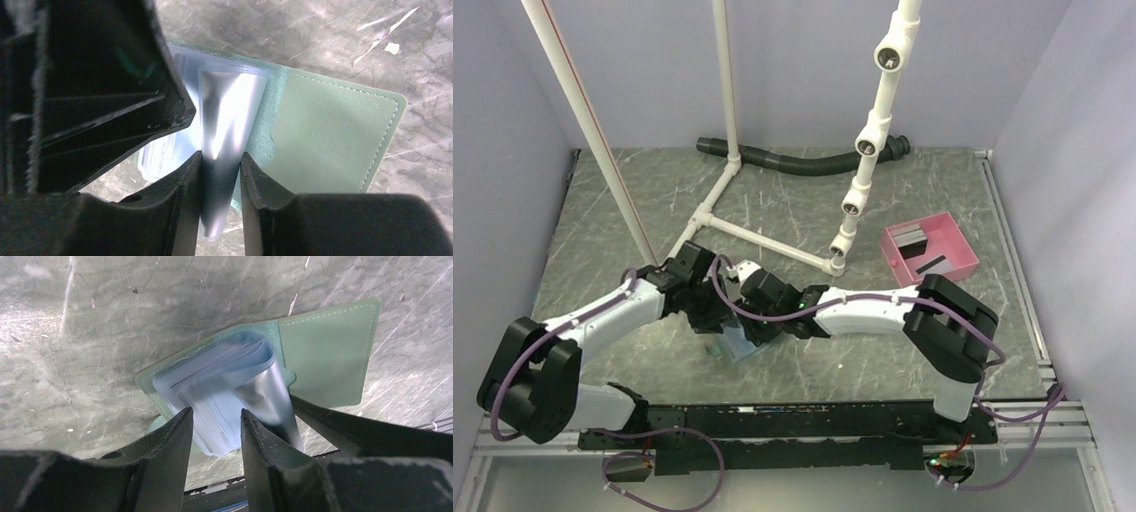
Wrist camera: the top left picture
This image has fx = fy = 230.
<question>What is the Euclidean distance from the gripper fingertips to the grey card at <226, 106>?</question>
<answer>40 millimetres</answer>
